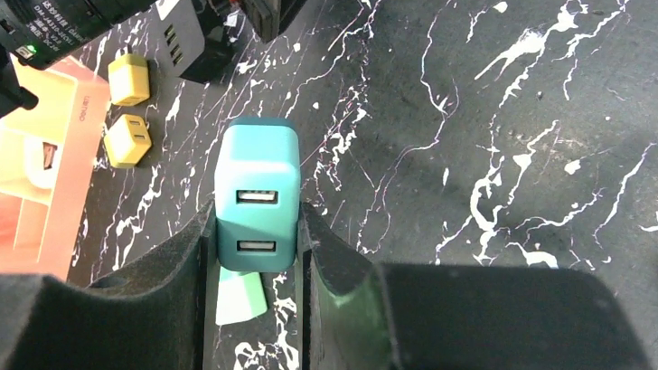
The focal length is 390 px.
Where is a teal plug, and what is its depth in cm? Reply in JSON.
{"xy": [257, 175], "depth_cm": 11.9}
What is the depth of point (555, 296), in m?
0.032
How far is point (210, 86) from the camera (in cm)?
35.6
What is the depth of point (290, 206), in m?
0.123
